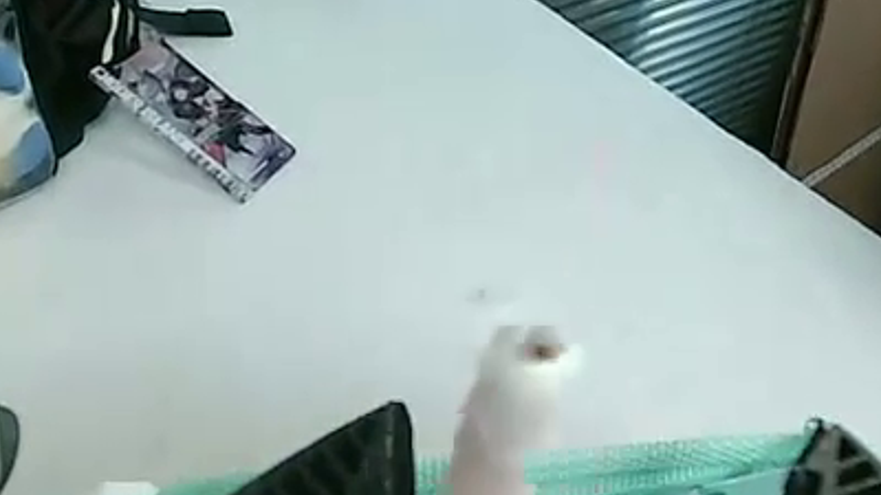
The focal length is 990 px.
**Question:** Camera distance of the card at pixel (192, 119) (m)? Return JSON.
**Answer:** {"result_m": 0.520}

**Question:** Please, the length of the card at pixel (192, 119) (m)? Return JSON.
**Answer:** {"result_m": 0.096}

